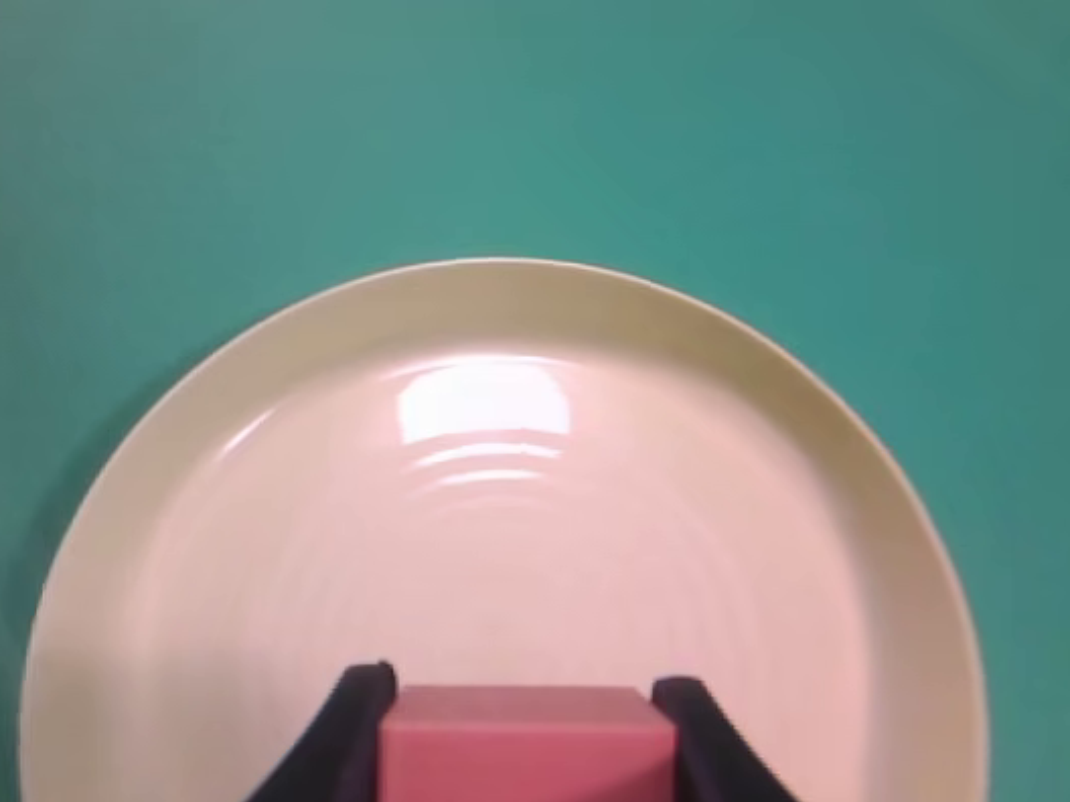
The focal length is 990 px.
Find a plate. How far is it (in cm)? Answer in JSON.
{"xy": [465, 470], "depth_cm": 26.5}
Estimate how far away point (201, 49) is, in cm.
34.6
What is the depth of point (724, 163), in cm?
31.9
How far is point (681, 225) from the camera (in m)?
0.309
